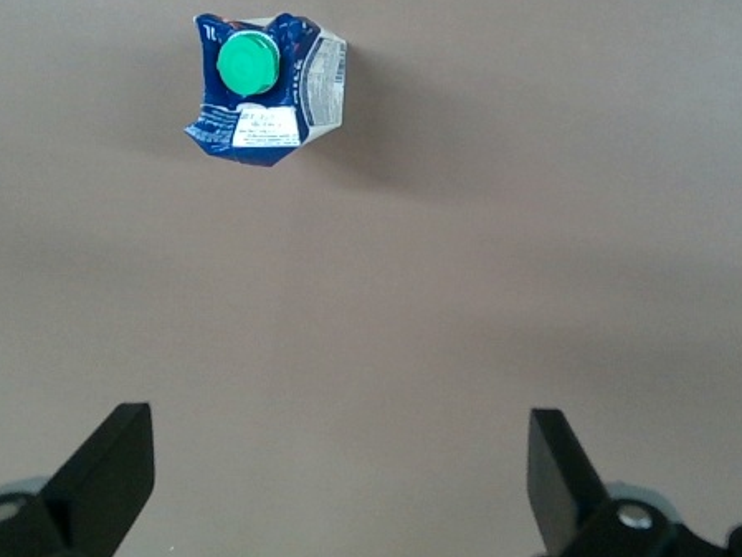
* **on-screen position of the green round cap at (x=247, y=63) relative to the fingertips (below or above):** Above.
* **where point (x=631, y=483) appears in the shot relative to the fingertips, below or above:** Below.
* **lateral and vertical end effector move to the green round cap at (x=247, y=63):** 2 in to the left, then 4 in up.
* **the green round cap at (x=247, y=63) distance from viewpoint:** 13 in.
